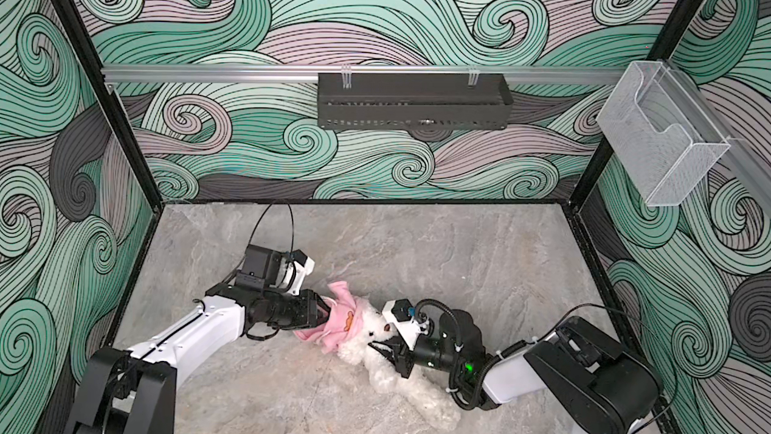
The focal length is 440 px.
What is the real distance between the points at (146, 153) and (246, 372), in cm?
64.5
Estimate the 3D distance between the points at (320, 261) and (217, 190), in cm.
39.3
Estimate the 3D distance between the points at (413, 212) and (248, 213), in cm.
45.1
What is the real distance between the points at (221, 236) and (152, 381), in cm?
74.1
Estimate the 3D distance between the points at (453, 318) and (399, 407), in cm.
29.3
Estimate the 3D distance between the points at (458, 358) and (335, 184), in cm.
65.1
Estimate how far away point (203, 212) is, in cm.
121.4
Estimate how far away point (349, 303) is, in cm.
84.4
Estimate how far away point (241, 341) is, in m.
0.964
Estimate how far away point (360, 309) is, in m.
0.824
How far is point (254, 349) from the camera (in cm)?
95.3
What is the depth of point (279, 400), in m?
0.883
